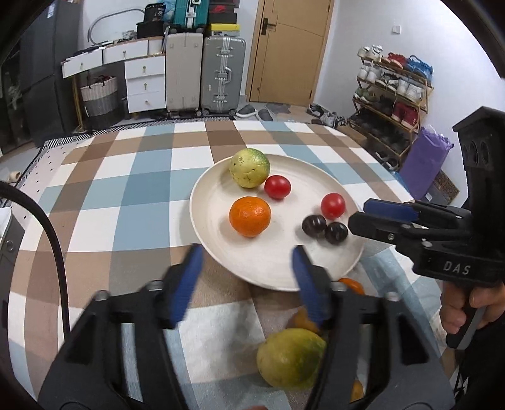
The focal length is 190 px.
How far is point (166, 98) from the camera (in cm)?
137.8
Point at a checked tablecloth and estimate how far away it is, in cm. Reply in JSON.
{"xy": [126, 196], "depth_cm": 21.6}
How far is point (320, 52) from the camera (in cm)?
177.1
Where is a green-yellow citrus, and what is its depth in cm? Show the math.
Pixel: (249, 168)
Opposite edges: (235, 154), (263, 182)
Span in the image = sqrt((263 - 235)^2 + (182 - 154)^2) = 40 px
True span ≈ 4.7 cm
Depth = focal length * true span / span in the image = 190 * 4.7 / 40 = 22.3 cm
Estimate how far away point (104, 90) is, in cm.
107.3
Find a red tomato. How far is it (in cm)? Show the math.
Pixel: (277, 187)
Opposite edges: (265, 181), (289, 193)
Span in the image = sqrt((289 - 265)^2 + (193 - 181)^2) = 27 px
True span ≈ 3.3 cm
Depth = focal length * true span / span in the image = 190 * 3.3 / 27 = 23.2 cm
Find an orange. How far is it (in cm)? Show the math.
Pixel: (250, 216)
Opposite edges: (235, 200), (264, 230)
Span in the image = sqrt((264 - 235)^2 + (230 - 200)^2) = 42 px
True span ≈ 3.9 cm
Depth = focal length * true span / span in the image = 190 * 3.9 / 42 = 17.6 cm
